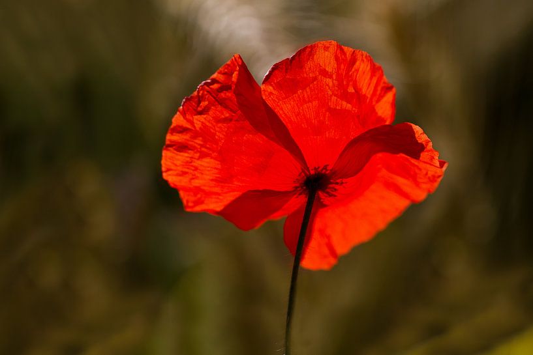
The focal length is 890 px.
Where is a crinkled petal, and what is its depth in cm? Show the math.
Position in the image: (228, 145)
Edge pixels: (232, 221), (233, 56)
Apparent span = sqrt((233 - 232)^2 + (221 - 56)^2) = 165 px
Physical span: about 4.1 cm
Depth = focal length * physical span / apparent span = 890 * 4.1 / 165 = 22.1 cm
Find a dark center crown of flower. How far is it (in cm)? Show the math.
Position in the image: (318, 181)
Edge pixels: (297, 180), (341, 183)
Apparent span = sqrt((341 - 297)^2 + (183 - 180)^2) = 44 px
Physical span: about 1.1 cm
Depth = focal length * physical span / apparent span = 890 * 1.1 / 44 = 22.3 cm
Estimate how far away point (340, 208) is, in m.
0.244
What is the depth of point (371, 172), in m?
0.233
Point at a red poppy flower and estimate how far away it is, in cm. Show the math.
Position in the image: (299, 148)
Edge pixels: (167, 135), (445, 164)
Apparent span = sqrt((445 - 167)^2 + (164 - 135)^2) = 280 px
Physical span: about 7.0 cm
Depth = focal length * physical span / apparent span = 890 * 7.0 / 280 = 22.2 cm
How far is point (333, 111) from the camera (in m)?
0.219
